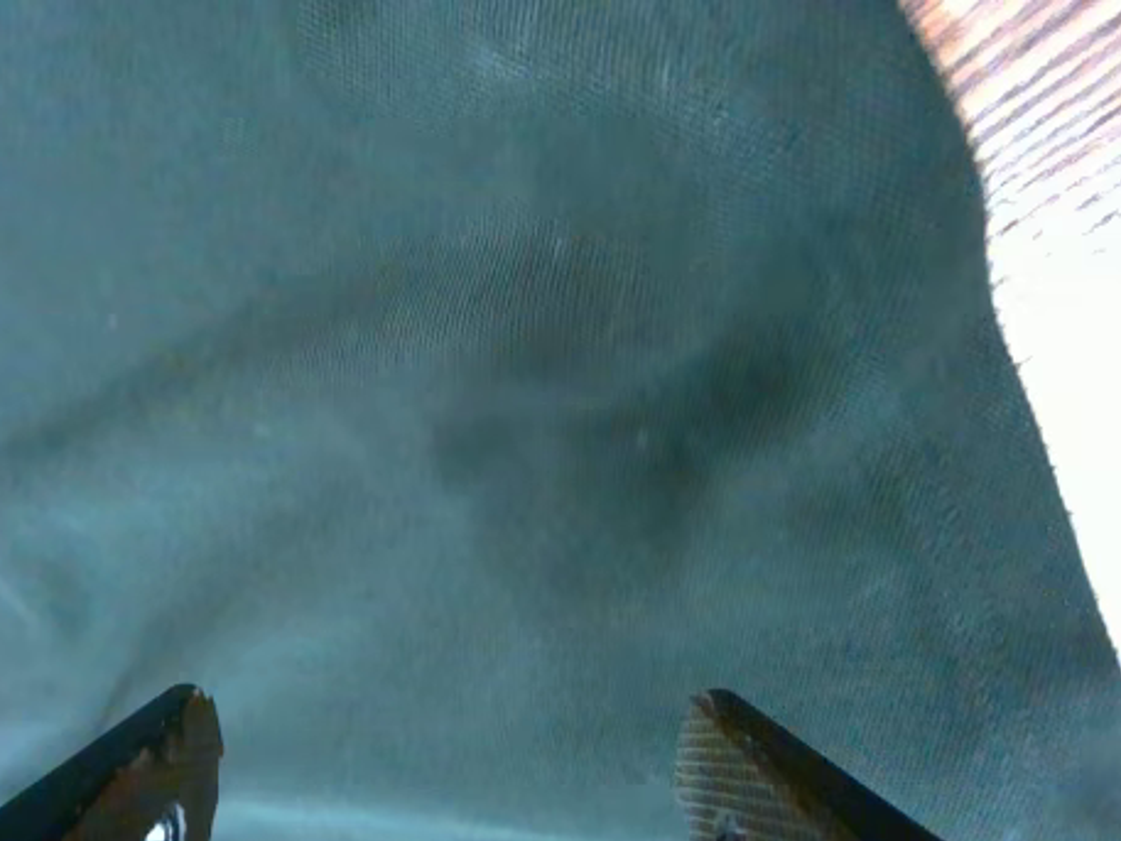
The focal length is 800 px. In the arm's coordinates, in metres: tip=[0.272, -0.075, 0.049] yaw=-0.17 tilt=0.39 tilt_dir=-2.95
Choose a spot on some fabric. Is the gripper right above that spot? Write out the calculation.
Fabric: pixel (369, 364)
Spot straight below the gripper: (566, 473)
Error right in the picture: about -0.037 m
Error up in the picture: about 0.015 m
Picture right, in the arm's axes = (cos(yaw), sin(yaw)) = (cos(-0.17), sin(-0.17)) = (0.986, -0.169)
Picture up, in the arm's axes = (-sin(yaw), cos(yaw)) = (0.169, 0.986)
Move = error right * picture right + error up * picture up = -0.037 * (0.986, -0.169) + 0.015 * (0.169, 0.986) = (-0.034, 0.021) m
Target = tip + move = (0.272, -0.075) + (-0.034, 0.021) = (0.238, -0.054) m
Distance to move = sqrt((-0.034)^2 + 0.021^2) = 0.040 m
Lined up (within 0.02 m)? 0.040 >= 0.02, so no
